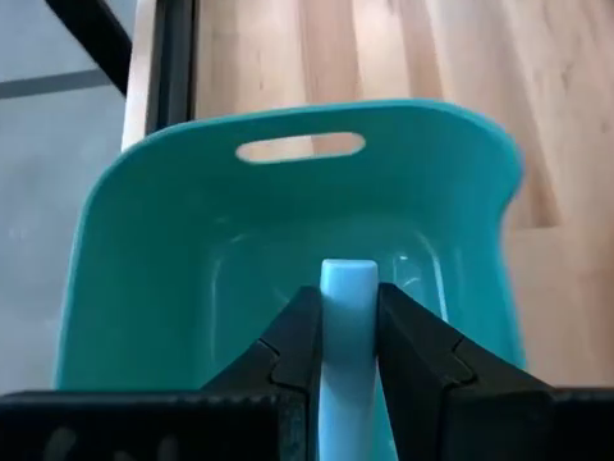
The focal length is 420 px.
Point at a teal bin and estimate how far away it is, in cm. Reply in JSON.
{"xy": [212, 229], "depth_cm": 19.5}
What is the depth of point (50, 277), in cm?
114.4
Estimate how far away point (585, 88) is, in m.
0.210
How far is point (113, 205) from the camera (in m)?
0.146
